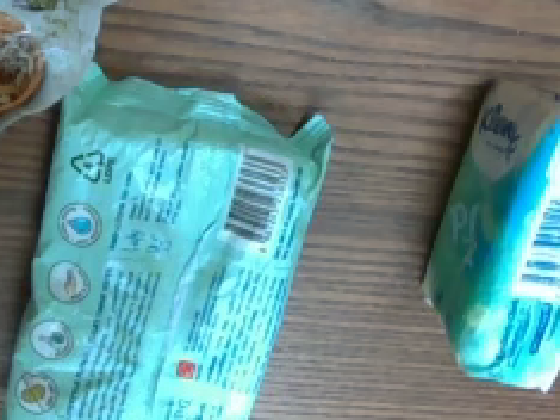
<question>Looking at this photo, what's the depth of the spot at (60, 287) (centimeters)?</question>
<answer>Maybe 22.1 centimeters.</answer>
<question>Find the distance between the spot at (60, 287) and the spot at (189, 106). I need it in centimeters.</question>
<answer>Just about 6.5 centimeters.</answer>
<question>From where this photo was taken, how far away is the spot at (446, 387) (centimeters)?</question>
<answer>Roughly 27.9 centimeters.</answer>
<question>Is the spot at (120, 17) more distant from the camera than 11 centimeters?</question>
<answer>Yes</answer>
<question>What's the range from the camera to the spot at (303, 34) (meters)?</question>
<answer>Depth: 0.228 meters.</answer>
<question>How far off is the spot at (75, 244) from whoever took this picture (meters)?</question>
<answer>Looks like 0.216 meters.</answer>
